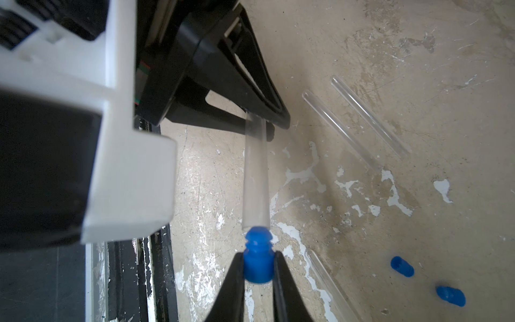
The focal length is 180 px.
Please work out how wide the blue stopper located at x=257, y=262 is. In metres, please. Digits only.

0.015

